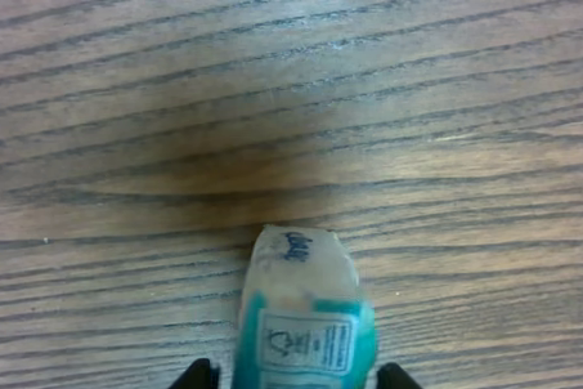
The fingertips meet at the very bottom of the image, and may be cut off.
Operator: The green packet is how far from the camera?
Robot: Looks like 0.075 m.
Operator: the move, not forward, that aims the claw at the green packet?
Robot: The move is 0.000 m left and 0.020 m up.
